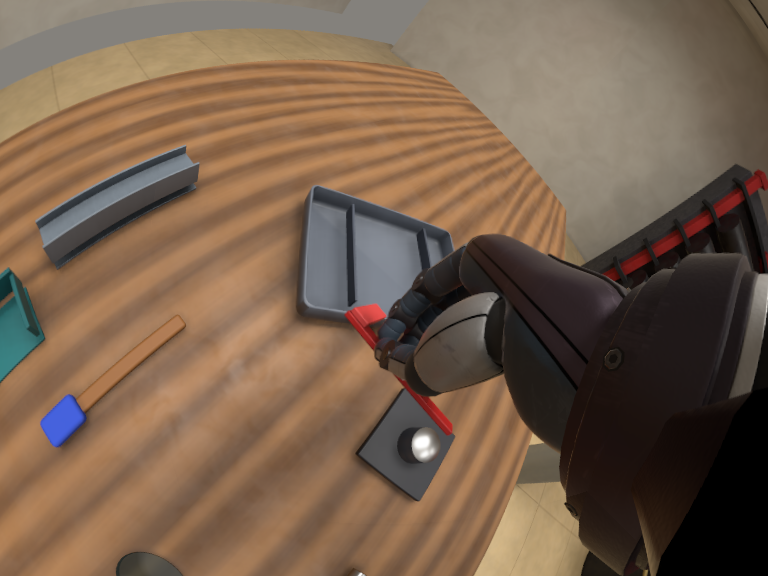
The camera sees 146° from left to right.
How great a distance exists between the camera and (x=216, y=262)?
0.866 feet

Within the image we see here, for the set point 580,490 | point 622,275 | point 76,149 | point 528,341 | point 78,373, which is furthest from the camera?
point 622,275

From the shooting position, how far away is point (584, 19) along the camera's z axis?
1.898m

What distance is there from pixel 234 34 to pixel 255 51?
1.323ft

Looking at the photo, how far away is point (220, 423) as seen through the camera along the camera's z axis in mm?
206

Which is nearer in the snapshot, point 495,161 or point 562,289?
point 562,289

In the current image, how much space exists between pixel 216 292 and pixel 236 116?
285 mm

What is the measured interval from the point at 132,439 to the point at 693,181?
15.451 feet

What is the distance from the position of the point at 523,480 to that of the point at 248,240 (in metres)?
1.625

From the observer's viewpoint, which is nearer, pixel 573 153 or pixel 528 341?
pixel 528 341

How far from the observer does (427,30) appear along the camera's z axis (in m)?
2.965

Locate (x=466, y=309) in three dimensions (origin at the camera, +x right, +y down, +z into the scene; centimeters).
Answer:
(2.3, 0.6, 8.0)

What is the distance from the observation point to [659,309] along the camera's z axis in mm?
30

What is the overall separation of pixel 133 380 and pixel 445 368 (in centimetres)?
24.8

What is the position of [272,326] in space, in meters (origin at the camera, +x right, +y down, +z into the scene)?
(-0.106, 0.037, 0.270)

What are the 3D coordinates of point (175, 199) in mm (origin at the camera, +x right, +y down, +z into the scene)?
(-226, -96, 262)

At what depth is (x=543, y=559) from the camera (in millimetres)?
1115

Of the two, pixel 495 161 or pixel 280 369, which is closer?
pixel 280 369

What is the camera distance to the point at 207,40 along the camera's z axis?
4.973 feet

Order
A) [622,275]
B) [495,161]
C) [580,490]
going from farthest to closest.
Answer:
[622,275], [495,161], [580,490]

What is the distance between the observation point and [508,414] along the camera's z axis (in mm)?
388

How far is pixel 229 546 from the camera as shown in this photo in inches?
6.17

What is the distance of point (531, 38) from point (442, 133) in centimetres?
349.5
